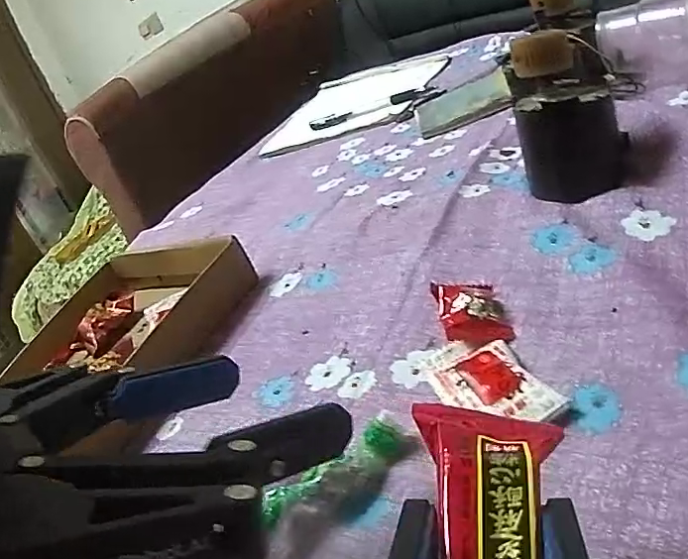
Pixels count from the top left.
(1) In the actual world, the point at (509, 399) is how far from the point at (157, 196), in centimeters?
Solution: about 148.0 cm
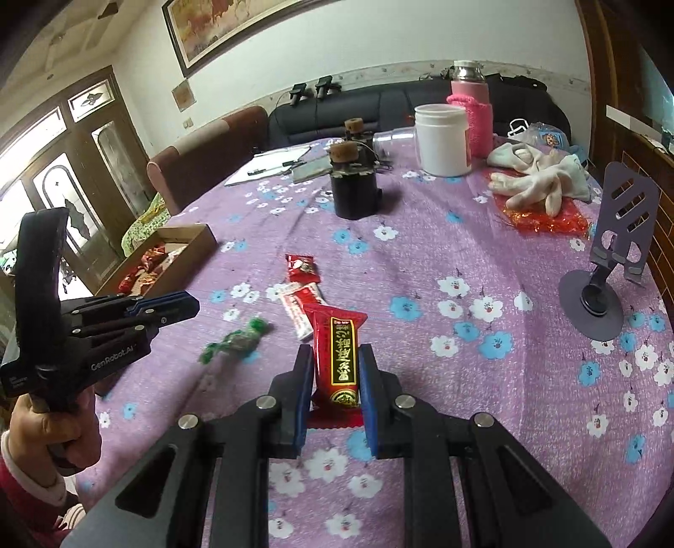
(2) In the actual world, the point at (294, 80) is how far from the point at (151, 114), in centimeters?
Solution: about 206.4 cm
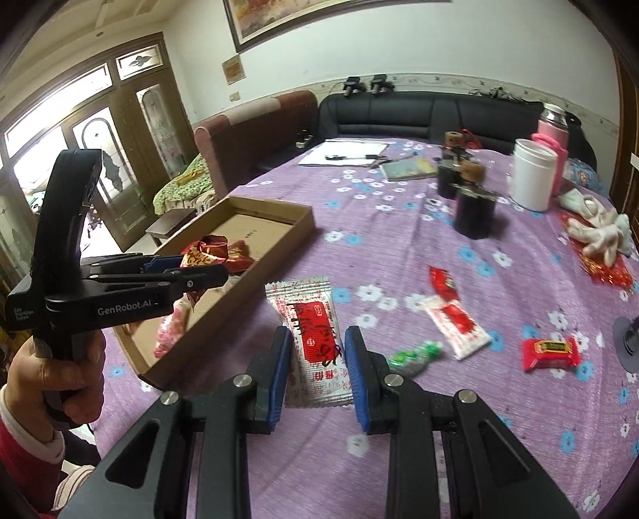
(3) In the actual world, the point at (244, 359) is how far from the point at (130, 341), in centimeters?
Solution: about 17.8 cm
